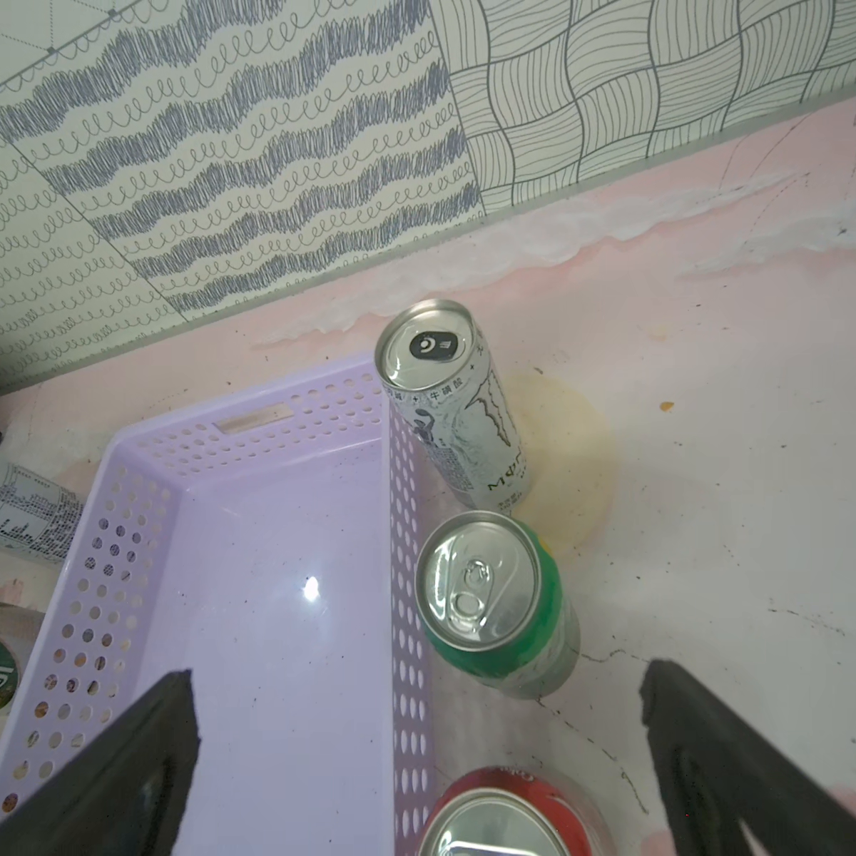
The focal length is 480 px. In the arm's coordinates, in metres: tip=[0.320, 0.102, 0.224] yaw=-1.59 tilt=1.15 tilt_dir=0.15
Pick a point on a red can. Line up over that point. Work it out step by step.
Red can: at (509, 814)
Where the gripper would land: (557, 767)
Offset right in the picture: about -0.004 m
Offset up in the picture: about -0.018 m
Picture right, in the arm's axes = (cos(yaw), sin(yaw)) = (cos(-1.59), sin(-1.59)) = (-0.019, -1.000)
Picture up, in the arm's axes = (-sin(yaw), cos(yaw)) = (1.000, -0.019)
Move = offset right * picture right + offset up * picture up = -0.004 * (-0.019, -1.000) + (-0.018) * (1.000, -0.019) = (-0.018, 0.004) m
New position = tip + move = (0.320, 0.102) + (-0.018, 0.004) = (0.302, 0.106) m
Distance to move = sqrt((-0.018)^2 + 0.004^2) = 0.018 m
Lined up before moving (within 0.02 m)? 0.018 < 0.02, so yes
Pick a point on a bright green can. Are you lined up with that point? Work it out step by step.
Bright green can: at (495, 600)
Where the gripper would land: (557, 767)
Offset right in the picture: about -0.002 m
Offset up in the picture: about 0.046 m
Picture right, in the arm's axes = (cos(yaw), sin(yaw)) = (cos(-1.59), sin(-1.59)) = (-0.019, -1.000)
Picture up, in the arm's axes = (-sin(yaw), cos(yaw)) = (1.000, -0.019)
Move = offset right * picture right + offset up * picture up = -0.002 * (-0.019, -1.000) + 0.046 * (1.000, -0.019) = (0.046, 0.001) m
New position = tip + move = (0.320, 0.102) + (0.046, 0.001) = (0.366, 0.103) m
Distance to move = sqrt(0.046^2 + 0.001^2) = 0.046 m
Lined up (within 0.02 m)? 0.046 >= 0.02, so no
